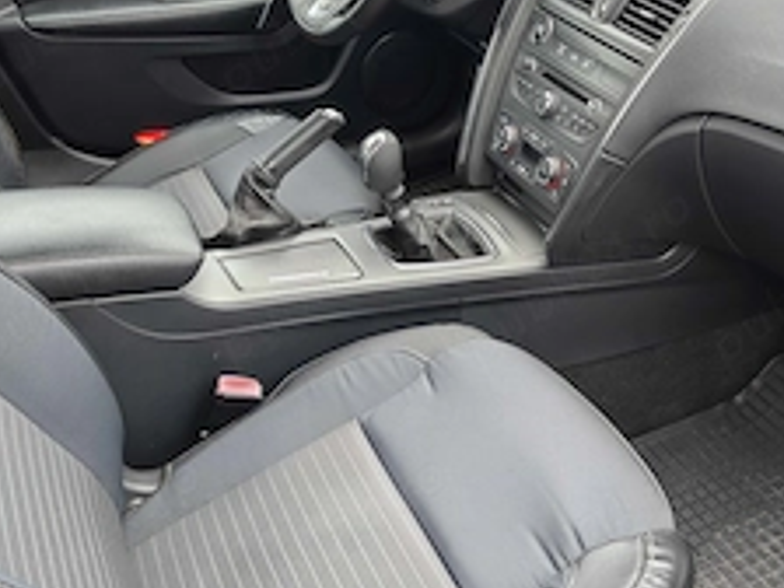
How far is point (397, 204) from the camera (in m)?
1.188
